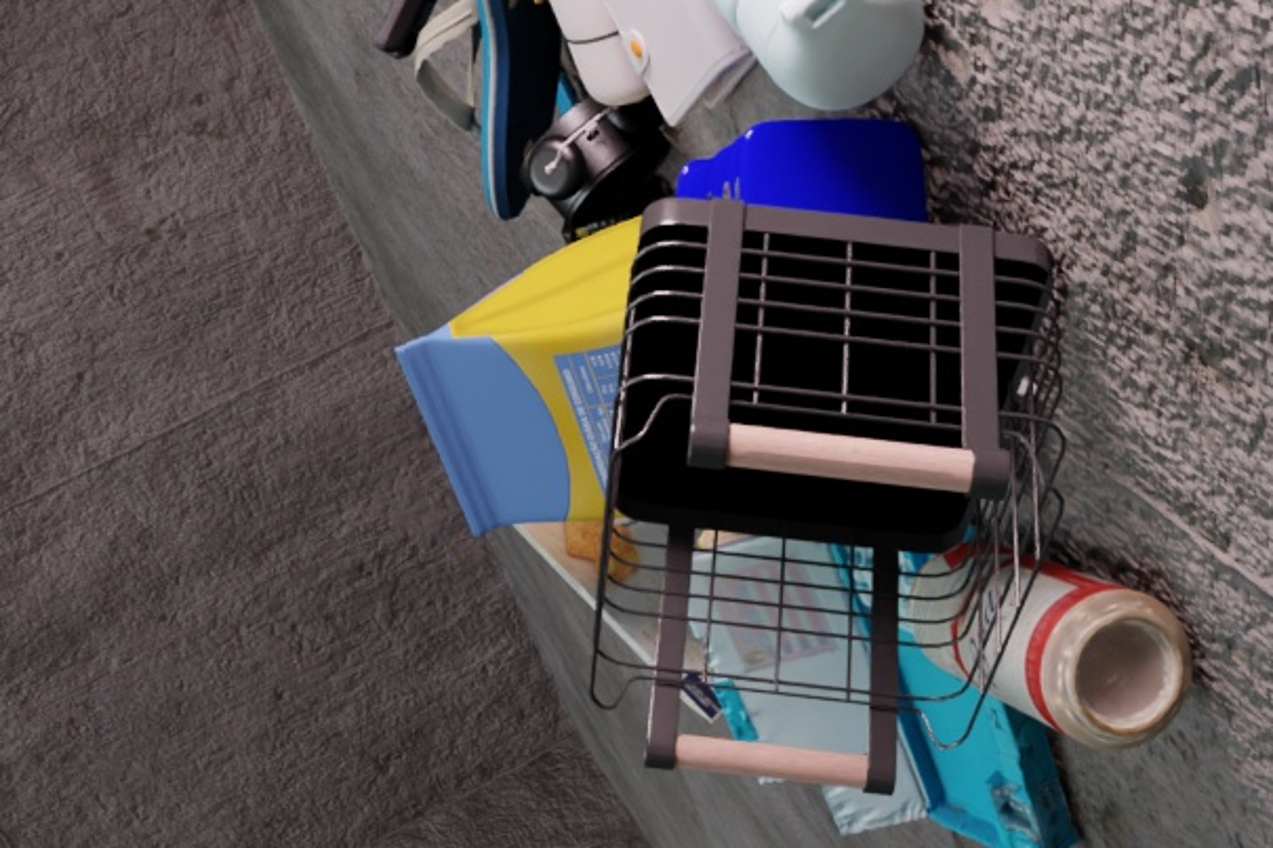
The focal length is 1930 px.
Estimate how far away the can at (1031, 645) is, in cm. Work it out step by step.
Endpoints: (917, 574), (1179, 706)
Physical size ~ 13.1 cm
Size in the image = sqrt((1179 - 917)**2 + (706 - 574)**2) = 293 px
Depth = focal length * physical size / size in the image = 1930 * 13.1 / 293 = 86.3 cm
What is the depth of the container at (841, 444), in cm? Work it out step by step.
Endpoints: (830, 213), (830, 787)
Physical size ~ 23.0 cm
Size in the image = 787 - 213 = 574 px
Depth = focal length * physical size / size in the image = 1930 * 23.0 / 574 = 77.3 cm
